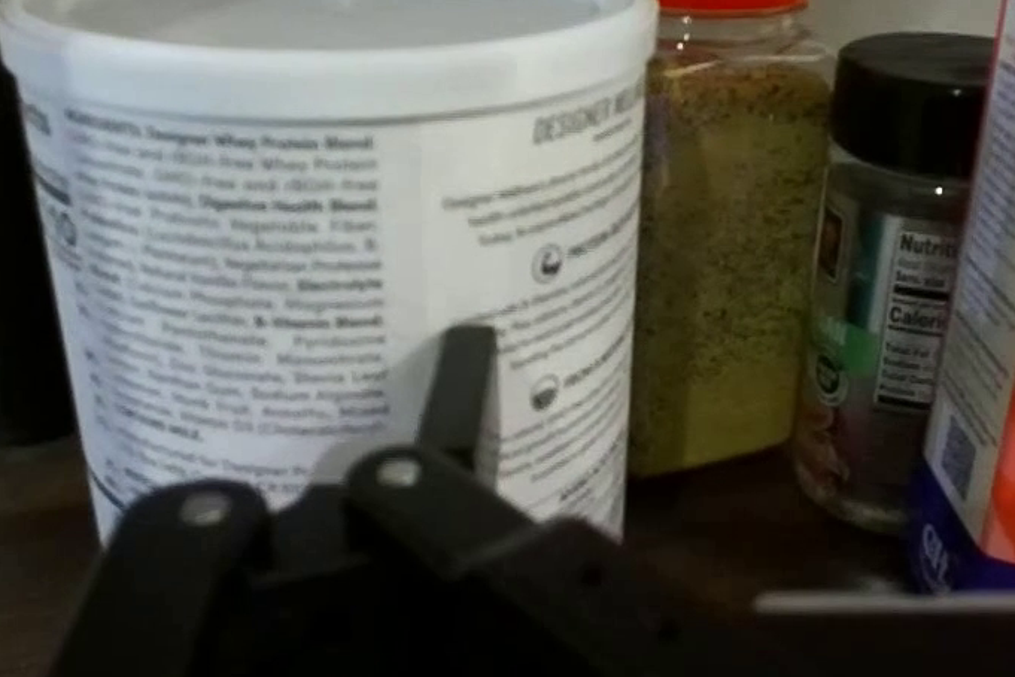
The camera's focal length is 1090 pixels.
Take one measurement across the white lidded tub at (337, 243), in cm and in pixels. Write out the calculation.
True size ≈ 9.0 cm
Edges: (42, 225), (638, 212)
Apparent size = √((638 - 42)² + (225 - 212)²) = 596 px
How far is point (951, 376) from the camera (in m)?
0.235
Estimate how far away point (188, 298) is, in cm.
14.9
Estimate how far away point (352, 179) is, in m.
0.142
